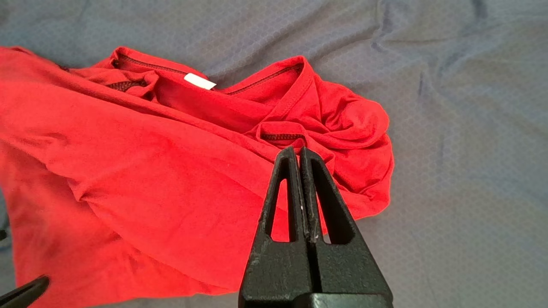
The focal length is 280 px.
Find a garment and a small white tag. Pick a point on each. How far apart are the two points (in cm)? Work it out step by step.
Garment: pixel (139, 151), depth ≈ 24.0 cm
Small white tag: pixel (193, 78), depth ≈ 28.3 cm
Offset across the image ≈ 8.3 cm
Depth offset = 28.3 − 24.0 = 4.3 cm
Distance = √(offset across the image² + depth offset²) = √(8.3² + 4.3²) = 9.3 cm
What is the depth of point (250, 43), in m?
0.31
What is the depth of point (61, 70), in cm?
25.1
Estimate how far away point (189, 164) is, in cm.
25.0
